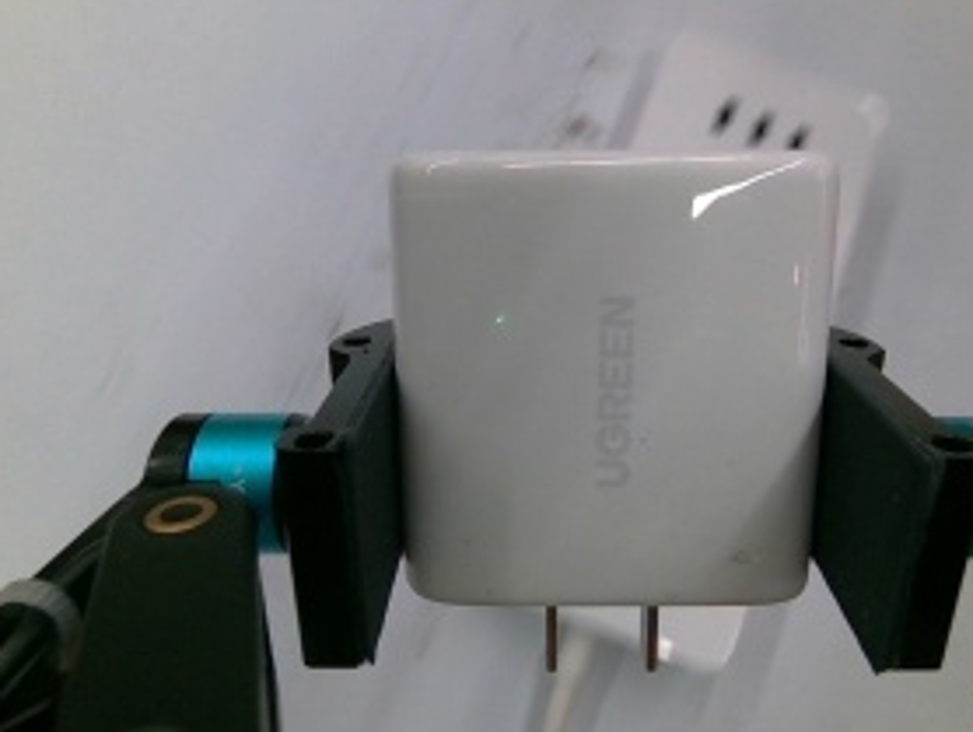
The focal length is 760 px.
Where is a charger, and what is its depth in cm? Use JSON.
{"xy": [614, 274], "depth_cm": 8.5}
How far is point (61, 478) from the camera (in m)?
0.254
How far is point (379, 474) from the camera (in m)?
0.085
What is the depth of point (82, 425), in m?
0.259
